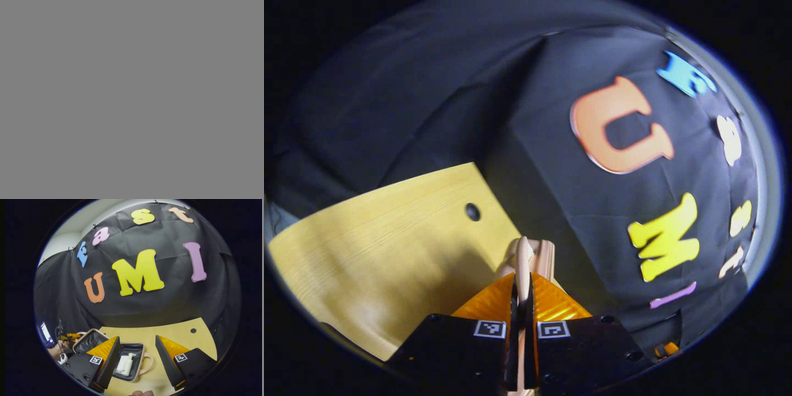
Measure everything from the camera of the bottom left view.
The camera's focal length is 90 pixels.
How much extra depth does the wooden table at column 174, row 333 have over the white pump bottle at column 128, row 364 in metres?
About 0.226 metres.
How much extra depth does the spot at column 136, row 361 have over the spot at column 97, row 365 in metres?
About 0.349 metres.
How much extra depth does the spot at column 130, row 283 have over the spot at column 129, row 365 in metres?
About 0.346 metres.
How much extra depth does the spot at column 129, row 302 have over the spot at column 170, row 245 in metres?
About 0.269 metres.
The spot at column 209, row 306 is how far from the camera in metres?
About 0.538 metres.
